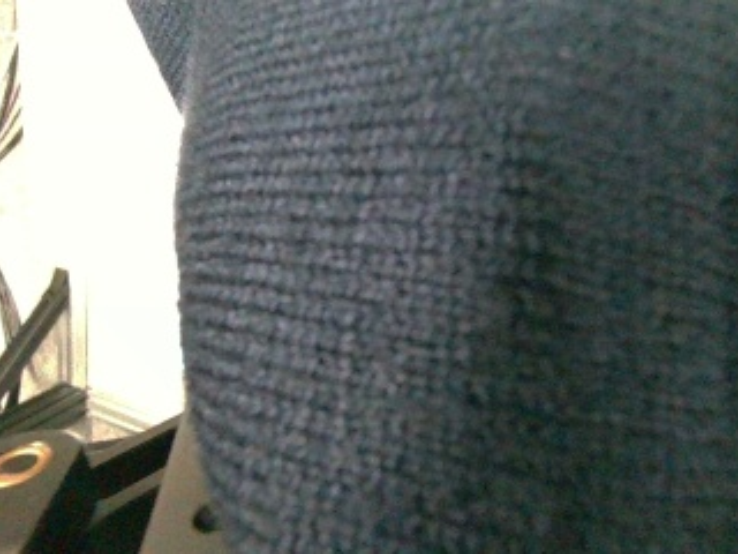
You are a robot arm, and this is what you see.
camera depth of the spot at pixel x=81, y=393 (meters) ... 1.28
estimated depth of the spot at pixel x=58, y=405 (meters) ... 1.23
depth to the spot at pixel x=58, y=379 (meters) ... 1.27
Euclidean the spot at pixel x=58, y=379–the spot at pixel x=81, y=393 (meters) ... 0.06
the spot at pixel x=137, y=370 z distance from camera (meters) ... 1.19
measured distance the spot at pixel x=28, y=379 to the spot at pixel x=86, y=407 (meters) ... 0.16
